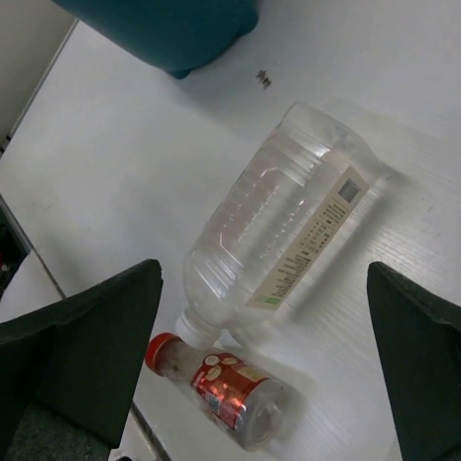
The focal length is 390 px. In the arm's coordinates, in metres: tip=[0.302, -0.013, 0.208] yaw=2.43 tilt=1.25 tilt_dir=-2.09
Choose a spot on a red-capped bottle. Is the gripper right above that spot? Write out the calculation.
Red-capped bottle: at (220, 387)
Spot straight below the gripper: (391, 313)
Error right in the image ≈ -0.128 m
Error up in the image ≈ -0.056 m
Image right, in the arm's axes = (cos(yaw), sin(yaw)) = (cos(2.43), sin(2.43)) = (-0.757, 0.653)
Image up, in the arm's axes = (-sin(yaw), cos(yaw)) = (-0.653, -0.757)
Move = error right · image right + error up · image up = -0.128 · (-0.757, 0.653) + (-0.056) · (-0.653, -0.757) = (0.133, -0.041) m
New position = tip + move = (0.302, -0.013) + (0.133, -0.041) = (0.435, -0.054) m
Distance to move = √(0.133² + (-0.041)²) = 0.139 m
Lined up (within 0.02 m)? 0.139 ≥ 0.02, so no
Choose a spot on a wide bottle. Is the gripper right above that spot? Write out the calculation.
Wide bottle: at (279, 224)
Spot straight below the gripper: (391, 313)
Error right in the image ≈ -0.063 m
Error up in the image ≈ 0.064 m
Image right, in the arm's axes = (cos(yaw), sin(yaw)) = (cos(2.43), sin(2.43)) = (-0.757, 0.653)
Image up, in the arm's axes = (-sin(yaw), cos(yaw)) = (-0.653, -0.757)
Move = error right · image right + error up · image up = -0.063 · (-0.757, 0.653) + 0.064 · (-0.653, -0.757) = (0.006, -0.090) m
New position = tip + move = (0.302, -0.013) + (0.006, -0.090) = (0.308, -0.103) m
Distance to move = √(0.006² + (-0.090)²) = 0.090 m
Lined up (within 0.02 m)? 0.090 ≥ 0.02, so no
